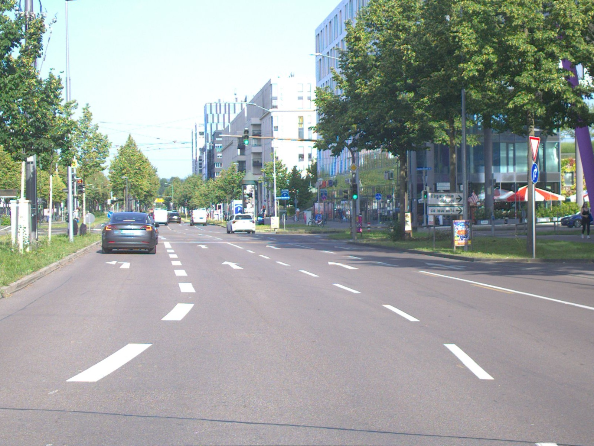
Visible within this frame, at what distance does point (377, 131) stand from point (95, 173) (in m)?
17.2

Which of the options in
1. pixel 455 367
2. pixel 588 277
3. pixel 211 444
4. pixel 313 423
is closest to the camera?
pixel 211 444

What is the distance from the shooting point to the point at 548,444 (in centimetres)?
780

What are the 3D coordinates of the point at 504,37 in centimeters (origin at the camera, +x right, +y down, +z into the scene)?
(631, -560, 3876)

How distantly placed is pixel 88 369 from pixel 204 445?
361 cm

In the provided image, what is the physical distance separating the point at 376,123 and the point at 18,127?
2580 cm

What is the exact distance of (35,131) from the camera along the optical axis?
117 feet

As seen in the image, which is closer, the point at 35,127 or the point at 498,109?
the point at 35,127

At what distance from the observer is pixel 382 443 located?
308 inches

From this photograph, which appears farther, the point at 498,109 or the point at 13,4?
the point at 498,109

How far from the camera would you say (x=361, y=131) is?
59155 millimetres

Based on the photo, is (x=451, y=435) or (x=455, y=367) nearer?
(x=451, y=435)

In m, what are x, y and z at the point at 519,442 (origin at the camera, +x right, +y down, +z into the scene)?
(1.36, 1.34, 7.84)

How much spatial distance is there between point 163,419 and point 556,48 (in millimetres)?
31549

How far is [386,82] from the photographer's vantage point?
49.9 metres

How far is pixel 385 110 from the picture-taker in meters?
57.5

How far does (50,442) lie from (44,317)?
846 cm

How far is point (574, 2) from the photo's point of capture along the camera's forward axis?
36190 mm

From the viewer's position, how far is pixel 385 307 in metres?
18.7

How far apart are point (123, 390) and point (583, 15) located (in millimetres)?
30980

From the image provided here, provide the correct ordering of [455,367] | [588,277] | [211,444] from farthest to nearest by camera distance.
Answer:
[588,277]
[455,367]
[211,444]

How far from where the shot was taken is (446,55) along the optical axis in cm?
4060

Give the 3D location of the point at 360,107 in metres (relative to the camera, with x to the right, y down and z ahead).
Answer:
(2.93, -5.33, 58.96)
